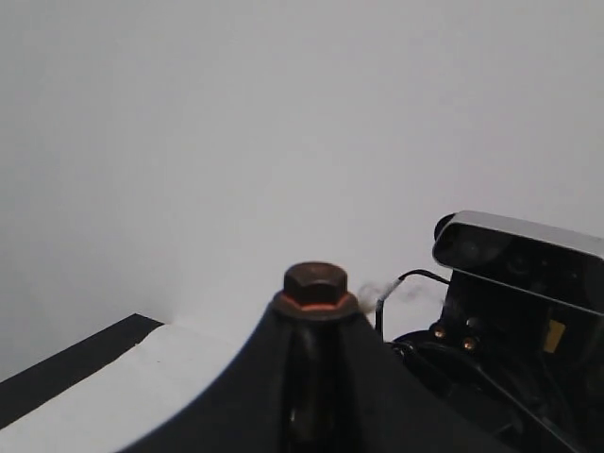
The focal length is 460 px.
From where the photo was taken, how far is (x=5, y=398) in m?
0.56

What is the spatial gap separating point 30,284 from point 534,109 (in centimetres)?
89.2

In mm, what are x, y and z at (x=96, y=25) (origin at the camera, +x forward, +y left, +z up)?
(707, 310, 272)

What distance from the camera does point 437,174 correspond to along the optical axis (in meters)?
0.60

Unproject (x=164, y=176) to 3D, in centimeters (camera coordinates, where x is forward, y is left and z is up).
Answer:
(74.0, 21.9, 4.6)

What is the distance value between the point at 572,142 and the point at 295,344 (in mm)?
546

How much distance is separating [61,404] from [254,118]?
0.44 meters

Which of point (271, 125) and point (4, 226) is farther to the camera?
point (4, 226)

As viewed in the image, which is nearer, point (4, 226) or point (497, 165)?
point (497, 165)

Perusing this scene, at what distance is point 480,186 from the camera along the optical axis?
0.58 metres

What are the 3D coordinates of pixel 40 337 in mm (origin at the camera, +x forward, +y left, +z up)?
(907, 506, -254)

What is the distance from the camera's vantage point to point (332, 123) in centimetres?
62.8

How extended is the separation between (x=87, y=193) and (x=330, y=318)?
0.80m

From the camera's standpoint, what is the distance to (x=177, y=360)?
2.381 feet

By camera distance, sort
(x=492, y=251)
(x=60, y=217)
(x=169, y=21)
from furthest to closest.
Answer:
(x=60, y=217), (x=169, y=21), (x=492, y=251)

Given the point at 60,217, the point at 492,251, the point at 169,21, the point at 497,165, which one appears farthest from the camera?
the point at 60,217

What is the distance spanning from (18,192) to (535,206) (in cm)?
83.7

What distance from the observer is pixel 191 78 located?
0.68 metres

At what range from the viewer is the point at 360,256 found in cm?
66.3

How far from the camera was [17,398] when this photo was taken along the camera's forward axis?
56.8 centimetres

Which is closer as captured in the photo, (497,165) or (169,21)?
(497,165)

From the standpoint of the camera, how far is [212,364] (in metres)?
0.74

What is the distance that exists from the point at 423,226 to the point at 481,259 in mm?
430
